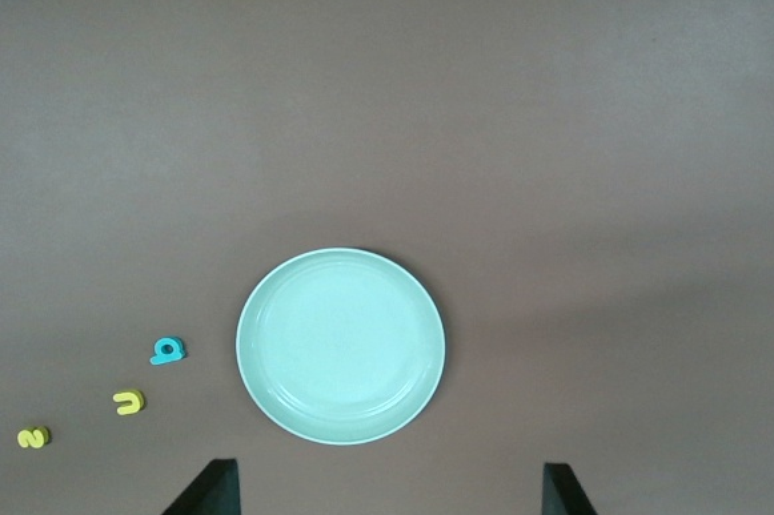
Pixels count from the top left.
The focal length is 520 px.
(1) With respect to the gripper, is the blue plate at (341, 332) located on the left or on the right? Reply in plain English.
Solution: Relative to the end effector, the blue plate falls on the left.
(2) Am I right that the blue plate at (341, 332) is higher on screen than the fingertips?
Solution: Yes.
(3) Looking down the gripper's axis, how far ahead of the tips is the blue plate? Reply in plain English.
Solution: Moving straight along its axis, the tool tip reaches the level of the blue plate after 34.9 cm.
